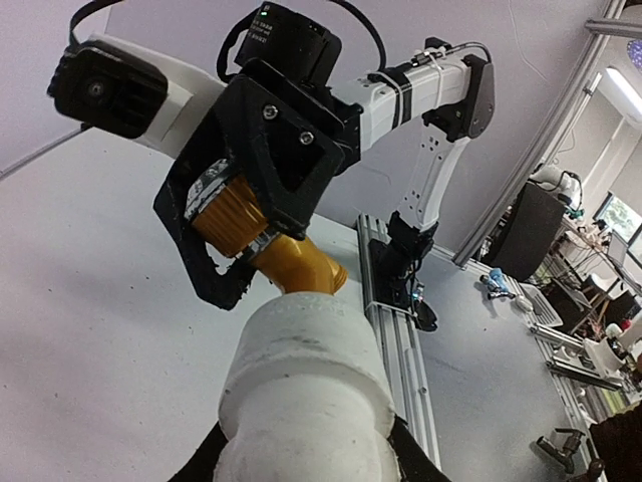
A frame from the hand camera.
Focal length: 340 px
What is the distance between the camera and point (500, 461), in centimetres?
around 39.5 centimetres
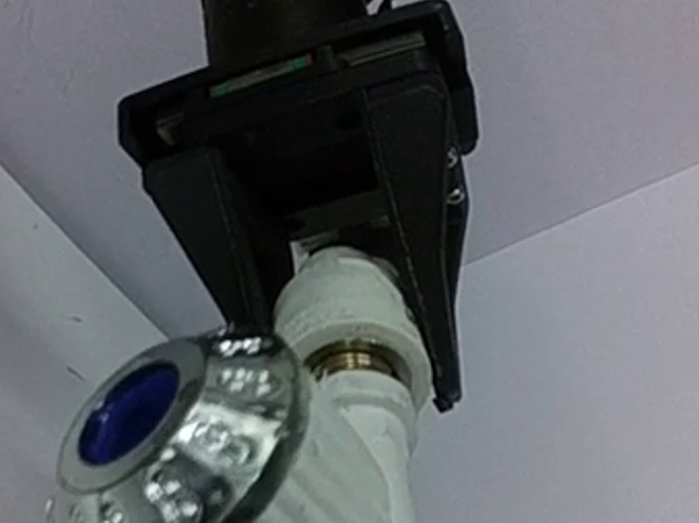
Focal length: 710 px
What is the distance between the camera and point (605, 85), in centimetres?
around 70.0 centimetres
